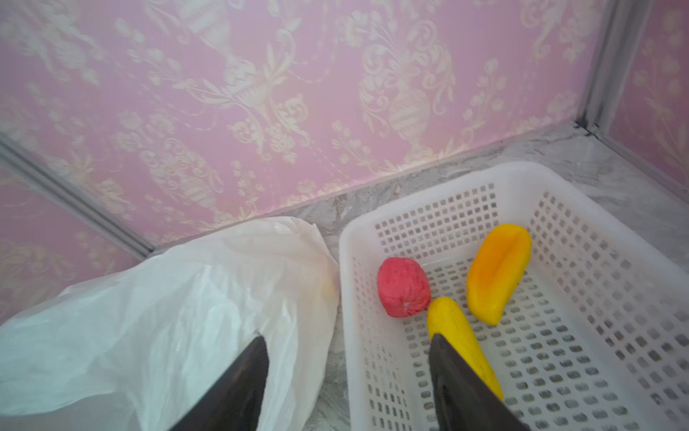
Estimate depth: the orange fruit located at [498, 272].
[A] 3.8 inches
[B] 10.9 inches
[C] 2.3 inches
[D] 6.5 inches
[B] 10.9 inches

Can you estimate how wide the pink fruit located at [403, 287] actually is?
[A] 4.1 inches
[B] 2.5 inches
[B] 2.5 inches

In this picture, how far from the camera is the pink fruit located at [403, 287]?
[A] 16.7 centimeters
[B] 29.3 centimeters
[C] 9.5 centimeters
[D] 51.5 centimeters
[B] 29.3 centimeters

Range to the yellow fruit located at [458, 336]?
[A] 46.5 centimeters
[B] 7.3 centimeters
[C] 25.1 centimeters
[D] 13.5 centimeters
[C] 25.1 centimeters

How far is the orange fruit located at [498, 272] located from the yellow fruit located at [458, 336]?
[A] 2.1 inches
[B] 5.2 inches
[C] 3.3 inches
[C] 3.3 inches

